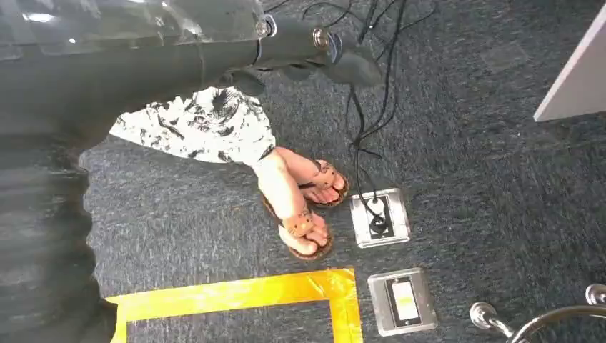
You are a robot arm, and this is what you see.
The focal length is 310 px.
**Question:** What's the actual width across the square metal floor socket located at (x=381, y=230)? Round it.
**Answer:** 12 centimeters.

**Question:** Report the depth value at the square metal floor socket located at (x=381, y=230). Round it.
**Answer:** 70 centimeters.

